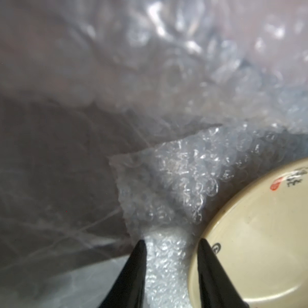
How far is the bubble wrap sheet seen at x=185, y=170 in front of your fingers, counting only the gripper's forward direction? Reply in plain English.
That'd be 1.2 cm.

The bubble wrap sheet seen at x=185, y=170 - up or down from the tool axis in the wrist image? Reply in plain English.
In the picture, up.

